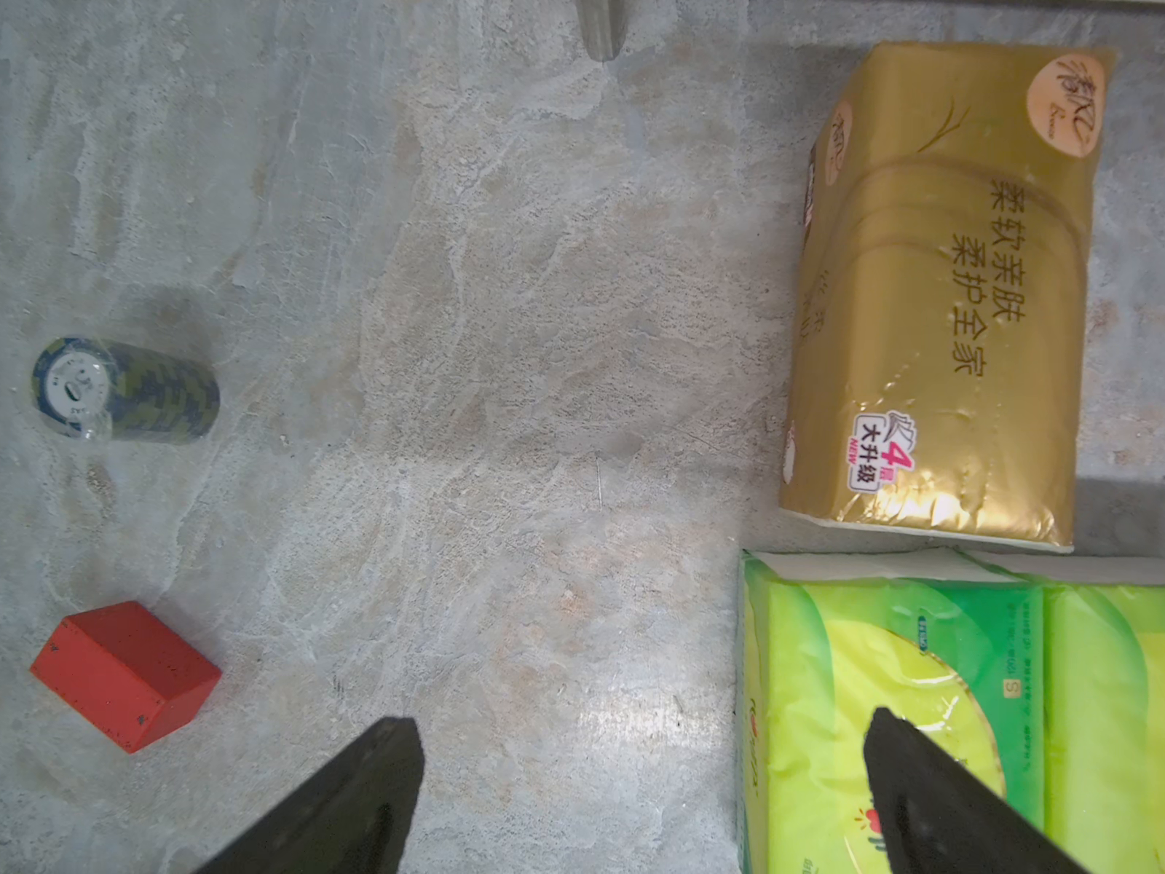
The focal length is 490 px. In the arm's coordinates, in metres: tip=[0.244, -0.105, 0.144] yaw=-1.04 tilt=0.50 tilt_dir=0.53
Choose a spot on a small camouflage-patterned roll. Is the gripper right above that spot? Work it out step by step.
Small camouflage-patterned roll: at (127, 391)
Spot straight below the gripper: (649, 578)
Gap right in the picture: about -0.209 m
Gap up in the picture: about 0.078 m
Picture right, in the arm's axes = (cos(yaw), sin(yaw)) = (cos(-1.04), sin(-1.04)) = (0.506, -0.862)
Picture up, in the arm's axes = (-sin(yaw), cos(yaw)) = (0.862, 0.506)
Move = gap right * picture right + gap up * picture up = -0.209 * (0.506, -0.862) + 0.078 * (0.862, 0.506) = (-0.039, 0.220) m
Goal = tip + move = (0.244, -0.105) + (-0.039, 0.220) = (0.205, 0.115) m
Distance to move = sqrt((-0.039)^2 + 0.220^2) = 0.223 m
Lined up (within 0.02 m)? 0.223 >= 0.02, so no
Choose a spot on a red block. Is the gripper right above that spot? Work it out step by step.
Red block: at (124, 675)
Spot straight below the gripper: (649, 578)
Gap right in the picture: about -0.224 m
Gap up in the picture: about -0.034 m
Picture right, in the arm's axes = (cos(yaw), sin(yaw)) = (cos(-1.04), sin(-1.04)) = (0.506, -0.862)
Picture up, in the arm's axes = (-sin(yaw), cos(yaw)) = (0.862, 0.506)
Move = gap right * picture right + gap up * picture up = -0.224 * (0.506, -0.862) + (-0.034) * (0.862, 0.506) = (-0.143, 0.176) m
Goal = tip + move = (0.244, -0.105) + (-0.143, 0.176) = (0.101, 0.071) m
Distance to move = sqrt((-0.143)^2 + 0.176^2) = 0.227 m
Lined up (within 0.02 m)? 0.227 >= 0.02, so no
